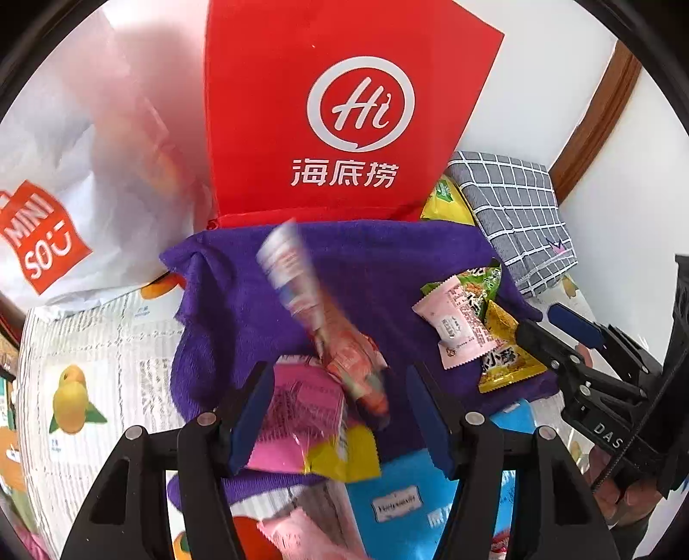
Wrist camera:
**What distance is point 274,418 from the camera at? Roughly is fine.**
0.12 meters.

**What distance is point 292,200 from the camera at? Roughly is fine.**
0.22 meters.

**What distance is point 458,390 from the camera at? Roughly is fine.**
0.21 meters.

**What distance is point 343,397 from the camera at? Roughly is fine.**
0.14 meters.

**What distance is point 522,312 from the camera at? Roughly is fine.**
0.25 meters.

